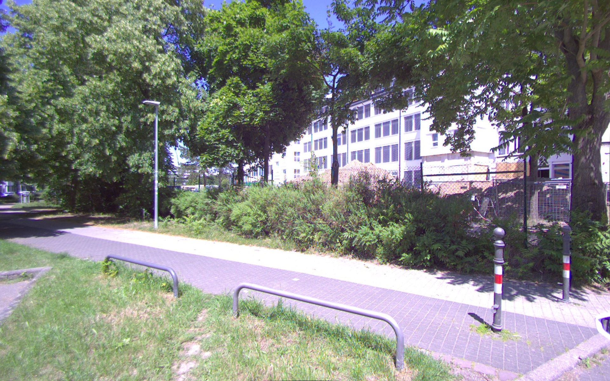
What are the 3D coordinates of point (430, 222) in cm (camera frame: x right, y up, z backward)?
(253, -59, -646)

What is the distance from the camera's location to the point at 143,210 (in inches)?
603

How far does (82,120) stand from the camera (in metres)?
12.8

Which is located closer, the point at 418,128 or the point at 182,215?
the point at 182,215

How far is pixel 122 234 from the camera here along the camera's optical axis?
9.88 m

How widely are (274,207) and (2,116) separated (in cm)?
835

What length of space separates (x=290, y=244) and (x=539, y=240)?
5.27 meters

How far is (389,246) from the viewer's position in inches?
262

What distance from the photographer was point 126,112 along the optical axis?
13270 millimetres

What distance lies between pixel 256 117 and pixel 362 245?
553 centimetres

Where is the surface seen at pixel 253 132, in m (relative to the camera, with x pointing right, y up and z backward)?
(-2.94, 3.18, -17.08)

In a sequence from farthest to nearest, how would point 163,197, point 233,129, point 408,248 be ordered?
point 163,197 > point 233,129 > point 408,248

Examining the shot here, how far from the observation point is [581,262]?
4.98m

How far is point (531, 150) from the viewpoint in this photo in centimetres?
517

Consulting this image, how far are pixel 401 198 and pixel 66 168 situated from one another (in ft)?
70.1

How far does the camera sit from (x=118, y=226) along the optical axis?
1192 cm

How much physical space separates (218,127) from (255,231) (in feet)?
12.8

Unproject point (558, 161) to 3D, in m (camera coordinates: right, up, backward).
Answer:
(29.85, 3.54, -37.18)

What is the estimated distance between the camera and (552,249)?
5188 mm

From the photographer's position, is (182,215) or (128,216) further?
(128,216)

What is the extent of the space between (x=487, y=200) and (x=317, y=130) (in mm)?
56159

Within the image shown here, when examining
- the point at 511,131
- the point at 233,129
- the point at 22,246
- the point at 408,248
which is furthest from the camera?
the point at 233,129

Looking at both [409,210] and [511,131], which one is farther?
[409,210]
